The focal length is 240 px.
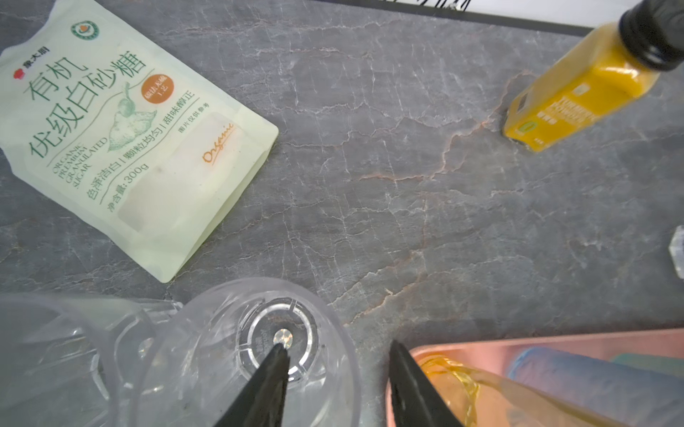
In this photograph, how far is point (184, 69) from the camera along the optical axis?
19.9 cm

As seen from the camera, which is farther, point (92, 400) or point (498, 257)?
point (498, 257)

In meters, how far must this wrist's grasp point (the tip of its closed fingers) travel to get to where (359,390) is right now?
0.104

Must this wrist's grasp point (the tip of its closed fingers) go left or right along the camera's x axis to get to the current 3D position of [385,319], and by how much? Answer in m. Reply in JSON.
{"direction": "right", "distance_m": 0.036}

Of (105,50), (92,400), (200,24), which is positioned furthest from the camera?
(200,24)

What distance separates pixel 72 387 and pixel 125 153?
0.151 m

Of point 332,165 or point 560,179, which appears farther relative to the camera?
point 560,179

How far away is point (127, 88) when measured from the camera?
188 millimetres

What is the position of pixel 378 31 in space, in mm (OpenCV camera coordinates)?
(39, -177, 243)

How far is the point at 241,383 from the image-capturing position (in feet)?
0.456

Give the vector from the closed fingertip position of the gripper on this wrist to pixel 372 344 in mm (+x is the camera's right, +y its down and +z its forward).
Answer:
(25, 40, 88)

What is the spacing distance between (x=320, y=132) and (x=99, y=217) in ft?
0.574

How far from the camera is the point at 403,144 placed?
0.722ft

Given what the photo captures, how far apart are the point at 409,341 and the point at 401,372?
4.79 inches

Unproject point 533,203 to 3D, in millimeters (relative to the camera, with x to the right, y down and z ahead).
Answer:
(181, -12, 223)

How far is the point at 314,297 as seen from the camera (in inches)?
7.23

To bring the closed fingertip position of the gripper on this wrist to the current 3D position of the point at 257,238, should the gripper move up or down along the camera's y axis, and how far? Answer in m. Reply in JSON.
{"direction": "up", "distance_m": 0.035}

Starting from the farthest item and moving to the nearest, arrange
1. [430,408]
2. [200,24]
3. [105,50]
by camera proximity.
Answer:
[200,24] → [105,50] → [430,408]

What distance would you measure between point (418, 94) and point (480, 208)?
0.117m

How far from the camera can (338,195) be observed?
0.203 m

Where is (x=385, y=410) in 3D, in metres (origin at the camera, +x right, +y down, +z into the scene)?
(0.033, 0.132, 0.174)

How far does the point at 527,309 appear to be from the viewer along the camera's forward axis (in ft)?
0.662

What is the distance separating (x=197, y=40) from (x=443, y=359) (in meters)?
0.325

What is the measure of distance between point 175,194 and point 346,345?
161 mm

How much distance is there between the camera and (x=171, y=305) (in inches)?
6.79

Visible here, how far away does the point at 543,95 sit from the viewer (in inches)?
7.59

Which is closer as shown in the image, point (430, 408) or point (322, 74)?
point (430, 408)
